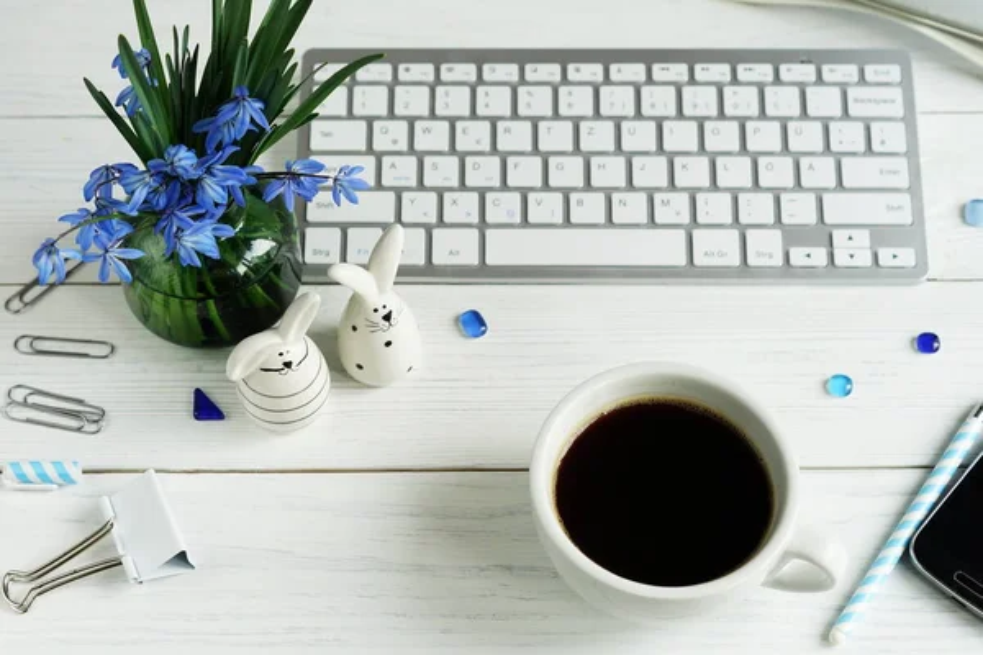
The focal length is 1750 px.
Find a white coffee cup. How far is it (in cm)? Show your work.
Pixel: (713, 590)
Opposite edges: (543, 426), (838, 580)
Apparent span = √((838 − 543)² + (580 − 426)²) = 333 px
Physical span ≈ 12.2 cm
Distance = focal length × physical span / apparent span = 1750 × 12.2 / 333 = 64.1 cm
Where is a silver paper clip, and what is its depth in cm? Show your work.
Pixel: (56, 351)
Opposite edges: (13, 344), (115, 351)
Apparent span = √((115 − 13)² + (351 − 344)²) = 102 px
Physical span ≈ 4.3 cm
Distance = focal length × physical span / apparent span = 1750 × 4.3 / 102 = 73.8 cm
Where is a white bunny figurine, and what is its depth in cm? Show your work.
Pixel: (377, 318)
Opposite edges: (379, 385), (382, 234)
Apparent span = √((382 − 379)² + (385 − 234)²) = 151 px
Physical span ≈ 6.0 cm
Distance = focal length × physical span / apparent span = 1750 × 6.0 / 151 = 69.5 cm
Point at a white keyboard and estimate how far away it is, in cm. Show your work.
Pixel: (625, 167)
Opposite edges: (300, 153), (915, 172)
Apparent span = √((915 − 300)² + (172 − 153)²) = 615 px
Physical span ≈ 26.6 cm
Distance = focal length × physical span / apparent span = 1750 × 26.6 / 615 = 75.7 cm
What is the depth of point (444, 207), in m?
0.750
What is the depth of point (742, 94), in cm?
77.1
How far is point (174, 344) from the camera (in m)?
0.737
